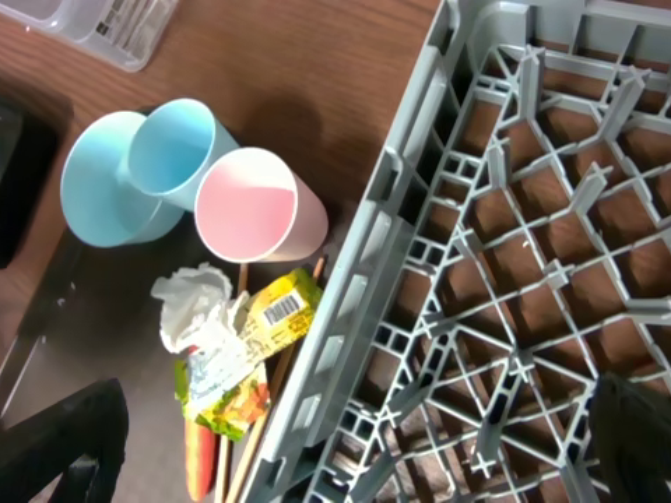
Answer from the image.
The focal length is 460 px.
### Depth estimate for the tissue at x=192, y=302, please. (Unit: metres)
0.36 metres

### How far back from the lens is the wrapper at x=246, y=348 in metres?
0.32 metres

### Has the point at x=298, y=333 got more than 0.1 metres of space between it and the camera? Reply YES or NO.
YES

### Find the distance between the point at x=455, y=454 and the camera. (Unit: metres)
0.31 metres

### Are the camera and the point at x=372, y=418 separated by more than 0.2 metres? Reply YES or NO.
YES

